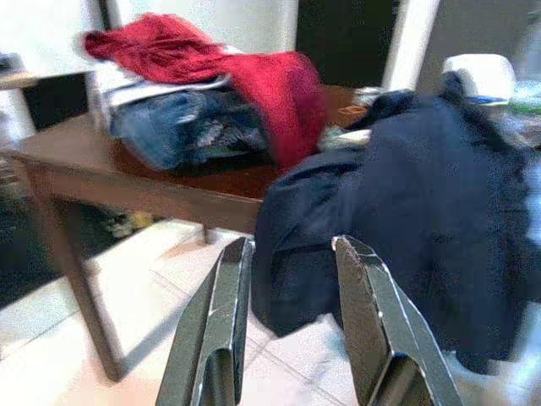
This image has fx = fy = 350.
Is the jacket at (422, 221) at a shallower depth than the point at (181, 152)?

Yes

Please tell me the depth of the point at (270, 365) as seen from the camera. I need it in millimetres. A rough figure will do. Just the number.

983

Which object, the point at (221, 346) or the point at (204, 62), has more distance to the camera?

point at (204, 62)

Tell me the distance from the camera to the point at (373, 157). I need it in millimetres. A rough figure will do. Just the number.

425

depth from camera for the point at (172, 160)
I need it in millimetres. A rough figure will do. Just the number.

455

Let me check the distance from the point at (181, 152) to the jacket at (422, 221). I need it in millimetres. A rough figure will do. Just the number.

304

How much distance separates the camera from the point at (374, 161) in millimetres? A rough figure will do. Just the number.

419

